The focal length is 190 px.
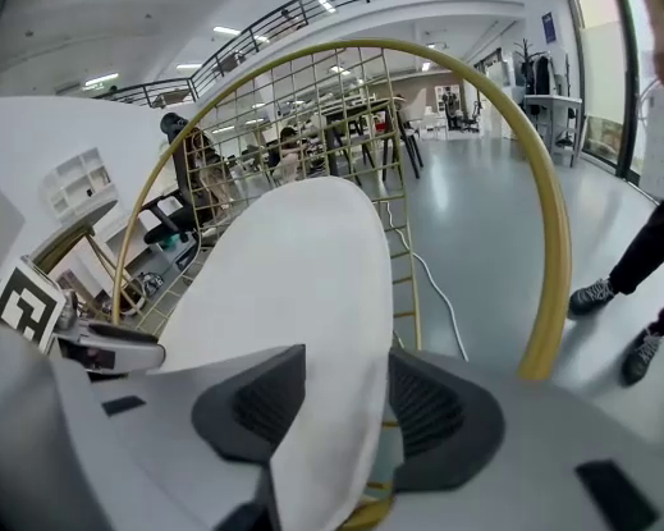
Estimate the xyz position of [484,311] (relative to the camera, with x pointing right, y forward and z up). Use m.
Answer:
(0.499, 0.521, -0.159)

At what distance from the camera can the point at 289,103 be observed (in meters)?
3.362

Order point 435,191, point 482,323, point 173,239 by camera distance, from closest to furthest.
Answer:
point 482,323
point 435,191
point 173,239

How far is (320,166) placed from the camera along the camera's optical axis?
283.1 centimetres

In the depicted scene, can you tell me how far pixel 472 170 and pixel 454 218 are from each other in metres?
0.996

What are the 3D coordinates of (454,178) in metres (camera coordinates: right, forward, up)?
(1.060, 1.386, 0.756)

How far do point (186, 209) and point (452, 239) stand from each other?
165.2 centimetres

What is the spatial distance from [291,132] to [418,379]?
10.624 ft

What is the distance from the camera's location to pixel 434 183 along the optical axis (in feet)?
4.596

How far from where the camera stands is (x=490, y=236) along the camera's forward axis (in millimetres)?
761

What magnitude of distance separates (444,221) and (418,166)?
49.32 inches

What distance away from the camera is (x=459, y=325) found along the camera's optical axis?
0.522m

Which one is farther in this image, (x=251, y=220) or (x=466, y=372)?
(x=251, y=220)

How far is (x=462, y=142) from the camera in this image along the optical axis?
97.74 inches

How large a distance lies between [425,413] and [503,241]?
1003 mm

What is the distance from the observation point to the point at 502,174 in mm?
1229

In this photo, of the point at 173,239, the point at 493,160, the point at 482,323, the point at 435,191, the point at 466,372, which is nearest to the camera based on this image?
the point at 466,372

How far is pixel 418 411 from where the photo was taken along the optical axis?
0.085 m

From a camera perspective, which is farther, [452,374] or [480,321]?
[480,321]

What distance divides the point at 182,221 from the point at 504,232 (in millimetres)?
1939

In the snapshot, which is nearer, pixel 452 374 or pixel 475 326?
pixel 452 374

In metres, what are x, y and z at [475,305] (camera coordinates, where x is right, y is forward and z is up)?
(0.485, 0.551, -0.141)

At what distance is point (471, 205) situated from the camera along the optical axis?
100.7 centimetres
